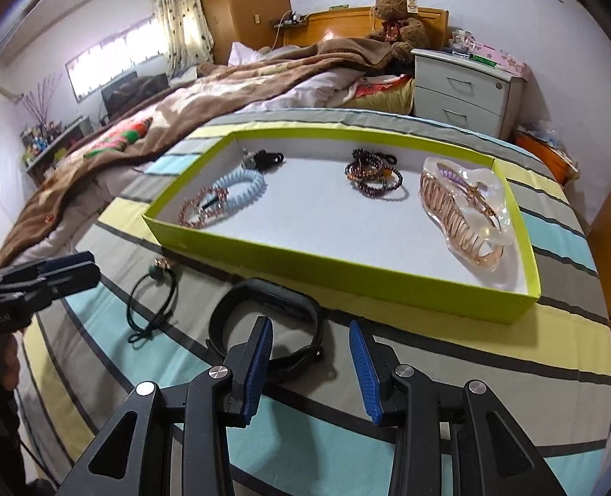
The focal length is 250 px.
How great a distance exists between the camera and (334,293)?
5.61 inches

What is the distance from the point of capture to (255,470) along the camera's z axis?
0.08 metres

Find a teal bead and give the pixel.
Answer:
[159, 273]

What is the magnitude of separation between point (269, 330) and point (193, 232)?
8.2 cm

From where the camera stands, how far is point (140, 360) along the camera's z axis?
126 mm

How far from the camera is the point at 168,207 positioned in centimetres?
19.5

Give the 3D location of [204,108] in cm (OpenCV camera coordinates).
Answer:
(-30.2, -42.1, 62.0)

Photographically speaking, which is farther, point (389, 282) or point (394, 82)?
point (394, 82)

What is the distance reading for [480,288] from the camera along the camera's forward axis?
9.5cm

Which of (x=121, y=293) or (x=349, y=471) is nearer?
(x=349, y=471)

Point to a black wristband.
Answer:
[266,314]

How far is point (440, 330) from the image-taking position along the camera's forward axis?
118 mm

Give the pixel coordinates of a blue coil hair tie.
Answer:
(240, 188)

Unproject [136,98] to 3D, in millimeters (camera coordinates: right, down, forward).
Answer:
(-1512, -1367, 1557)

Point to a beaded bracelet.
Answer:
[372,174]

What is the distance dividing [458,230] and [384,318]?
7.2 cm

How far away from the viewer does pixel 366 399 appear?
0.249 ft

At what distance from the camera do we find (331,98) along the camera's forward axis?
0.71 meters

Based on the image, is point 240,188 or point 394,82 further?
point 394,82

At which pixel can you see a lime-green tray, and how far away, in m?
[343,269], 0.121 m

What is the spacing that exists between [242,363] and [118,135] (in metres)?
0.94

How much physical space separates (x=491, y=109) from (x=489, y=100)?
1.25 inches
